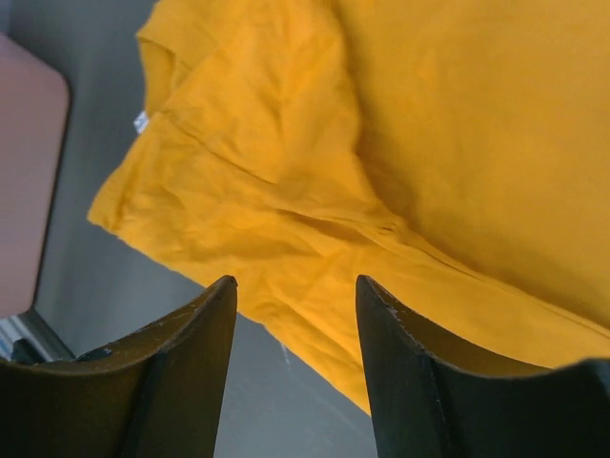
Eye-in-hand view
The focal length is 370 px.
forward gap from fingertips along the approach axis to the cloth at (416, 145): 85 mm
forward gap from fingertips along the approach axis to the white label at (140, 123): 170 mm
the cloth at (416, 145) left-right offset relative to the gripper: right by 64 mm
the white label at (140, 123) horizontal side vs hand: left
